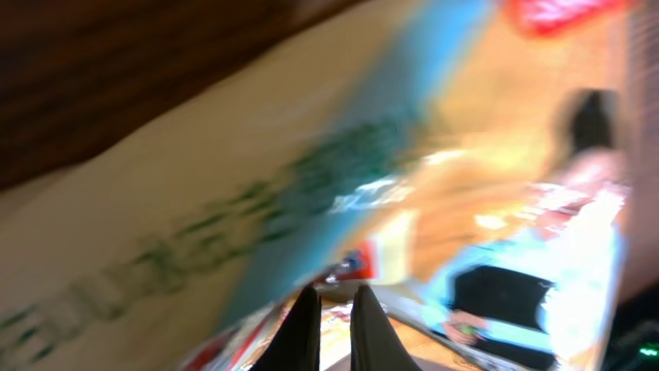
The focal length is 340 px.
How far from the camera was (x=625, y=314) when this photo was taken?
29.1 centimetres

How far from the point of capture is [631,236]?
209 millimetres

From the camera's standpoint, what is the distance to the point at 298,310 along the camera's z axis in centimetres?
7.7

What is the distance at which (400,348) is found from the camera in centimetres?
6.2

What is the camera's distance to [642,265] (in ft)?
0.811

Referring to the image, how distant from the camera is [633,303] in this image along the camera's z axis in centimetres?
28.7

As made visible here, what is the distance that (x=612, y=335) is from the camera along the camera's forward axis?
287 millimetres

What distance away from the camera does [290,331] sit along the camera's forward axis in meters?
0.068
